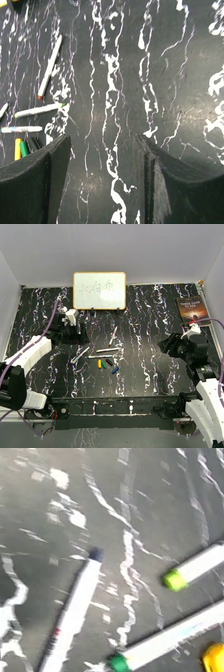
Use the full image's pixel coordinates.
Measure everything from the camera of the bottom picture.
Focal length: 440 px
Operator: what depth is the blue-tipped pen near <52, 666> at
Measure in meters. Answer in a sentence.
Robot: The depth of the blue-tipped pen near <52, 666> is 0.220 meters.
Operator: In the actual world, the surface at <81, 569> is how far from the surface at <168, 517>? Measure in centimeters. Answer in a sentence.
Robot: The distance of the surface at <81, 569> from the surface at <168, 517> is about 5.6 centimeters.
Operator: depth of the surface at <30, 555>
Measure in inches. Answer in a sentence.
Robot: From the viewpoint of this photo, the surface at <30, 555> is 8.5 inches away.
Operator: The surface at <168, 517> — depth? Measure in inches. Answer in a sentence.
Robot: In camera coordinates, the surface at <168, 517> has a depth of 9.6 inches.
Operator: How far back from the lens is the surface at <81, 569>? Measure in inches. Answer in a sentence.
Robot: The z-distance from the camera to the surface at <81, 569> is 9.0 inches.
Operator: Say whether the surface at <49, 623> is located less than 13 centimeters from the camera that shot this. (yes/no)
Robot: No.
